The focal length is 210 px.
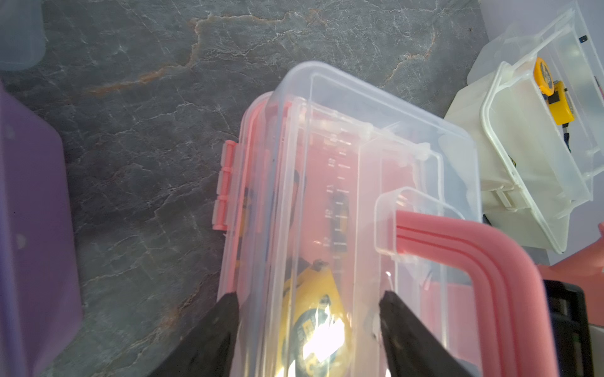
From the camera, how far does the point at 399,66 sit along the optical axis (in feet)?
1.06

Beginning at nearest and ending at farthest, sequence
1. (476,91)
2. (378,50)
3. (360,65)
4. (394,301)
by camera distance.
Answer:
(394,301) → (360,65) → (378,50) → (476,91)

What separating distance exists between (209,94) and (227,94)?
0.02m

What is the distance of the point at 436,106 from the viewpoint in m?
0.35

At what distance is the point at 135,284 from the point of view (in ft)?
0.50

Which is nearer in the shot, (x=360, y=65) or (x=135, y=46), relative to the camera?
(x=135, y=46)

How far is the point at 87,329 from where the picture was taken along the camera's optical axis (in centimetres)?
13.9

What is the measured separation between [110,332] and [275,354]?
0.13 metres

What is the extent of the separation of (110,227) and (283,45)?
224 millimetres

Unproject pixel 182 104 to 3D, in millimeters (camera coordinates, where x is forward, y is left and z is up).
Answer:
(182, 104, 65)

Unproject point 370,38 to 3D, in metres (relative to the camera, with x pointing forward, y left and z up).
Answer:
(0.300, -0.093, 0.196)

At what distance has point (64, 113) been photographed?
14.8 centimetres

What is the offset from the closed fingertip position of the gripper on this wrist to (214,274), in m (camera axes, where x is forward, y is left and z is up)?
(0.080, 0.074, -0.018)

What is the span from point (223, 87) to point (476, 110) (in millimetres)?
324

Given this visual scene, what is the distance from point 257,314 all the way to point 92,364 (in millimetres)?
132

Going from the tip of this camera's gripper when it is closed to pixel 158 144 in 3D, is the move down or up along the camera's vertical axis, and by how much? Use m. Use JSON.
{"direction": "up", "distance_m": 0.082}

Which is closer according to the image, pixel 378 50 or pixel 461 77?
pixel 378 50

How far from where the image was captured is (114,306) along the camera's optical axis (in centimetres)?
14.6

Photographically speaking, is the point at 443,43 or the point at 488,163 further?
the point at 443,43

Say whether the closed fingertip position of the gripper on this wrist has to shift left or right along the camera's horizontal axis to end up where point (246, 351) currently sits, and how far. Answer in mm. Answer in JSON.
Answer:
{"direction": "left", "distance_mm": 27}

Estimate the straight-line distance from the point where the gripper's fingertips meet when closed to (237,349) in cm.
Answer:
3.9

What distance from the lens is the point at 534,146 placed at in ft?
1.16

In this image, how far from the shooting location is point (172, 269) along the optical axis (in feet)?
0.54

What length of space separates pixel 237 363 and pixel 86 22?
0.24 meters

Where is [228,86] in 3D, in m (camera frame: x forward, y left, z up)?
(0.201, 0.072, 0.088)

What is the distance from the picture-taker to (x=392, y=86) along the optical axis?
0.31m

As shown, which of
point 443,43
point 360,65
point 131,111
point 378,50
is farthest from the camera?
point 443,43
